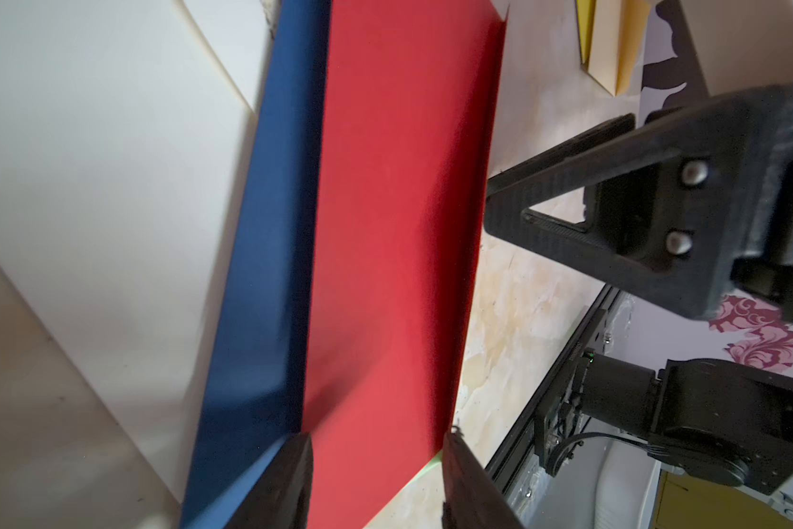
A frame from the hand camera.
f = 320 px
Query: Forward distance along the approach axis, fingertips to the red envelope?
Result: roughly 3.2 inches
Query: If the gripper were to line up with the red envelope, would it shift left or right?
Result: right
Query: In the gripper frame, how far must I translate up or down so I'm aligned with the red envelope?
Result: up by 4.0 inches
